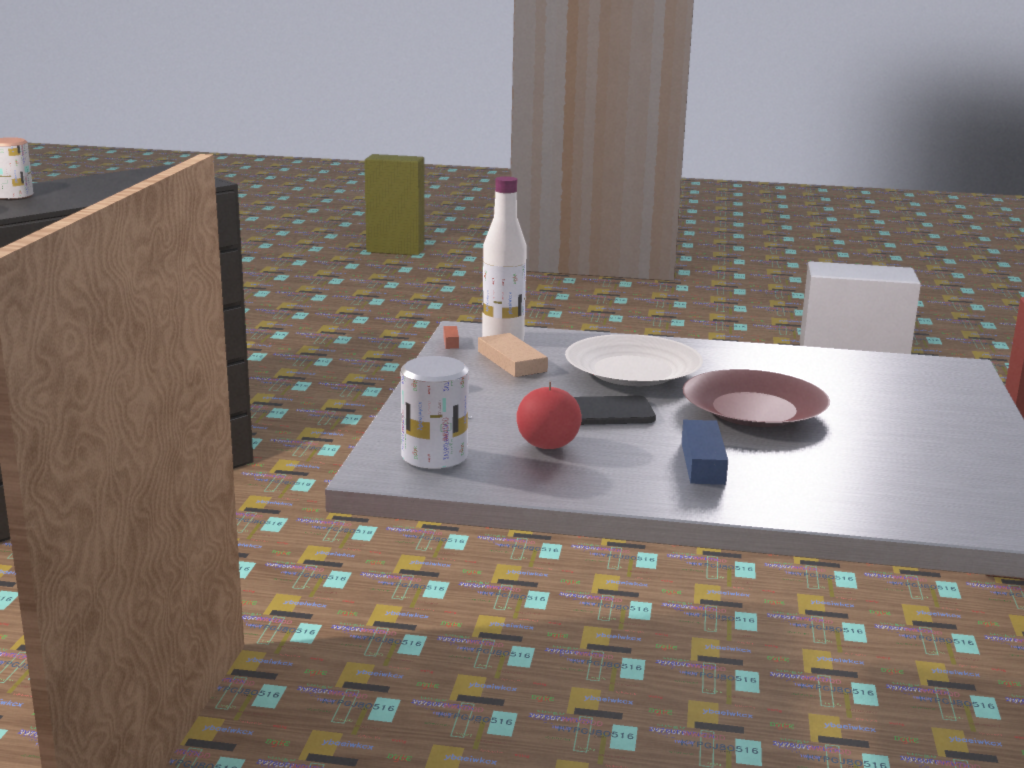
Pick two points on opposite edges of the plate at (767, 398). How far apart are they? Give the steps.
Actual span ≈ 17.6 cm
Endpoints: (687, 398), (829, 398)
Apparent span = 829 - 687 = 142 px
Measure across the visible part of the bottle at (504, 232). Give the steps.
Actual span ≈ 21.7 cm
Endpoints: (502, 333), (506, 177)
Apparent span = √((506 - 502)² + (333 - 177)²) = 156 px
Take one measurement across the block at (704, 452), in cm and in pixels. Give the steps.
Actual span ≈ 4.6 cm
Endpoints: (683, 452), (725, 452)
Apparent span = 725 - 683 = 42 px
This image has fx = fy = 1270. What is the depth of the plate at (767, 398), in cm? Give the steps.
Depth = focal length × actual span / apparent span = 1270 × 17.6 / 142 = 157.4 cm
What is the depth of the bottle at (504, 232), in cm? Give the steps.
Depth = focal length × actual span / apparent span = 1270 × 21.7 / 156 = 176.7 cm
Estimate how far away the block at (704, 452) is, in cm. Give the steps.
Depth = focal length × actual span / apparent span = 1270 × 4.6 / 42 = 139.1 cm
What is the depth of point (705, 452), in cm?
138.1
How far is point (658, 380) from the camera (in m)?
1.611
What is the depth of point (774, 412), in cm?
156.2
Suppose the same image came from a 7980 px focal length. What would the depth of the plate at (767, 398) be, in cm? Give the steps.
Depth = focal length × actual span / apparent span = 7980 × 17.6 / 142 = 989.1 cm
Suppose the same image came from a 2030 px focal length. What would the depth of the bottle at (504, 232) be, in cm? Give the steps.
Depth = focal length × actual span / apparent span = 2030 × 21.7 / 156 = 282.4 cm
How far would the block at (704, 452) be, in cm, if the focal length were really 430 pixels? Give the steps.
Depth = focal length × actual span / apparent span = 430 × 4.6 / 42 = 47.1 cm
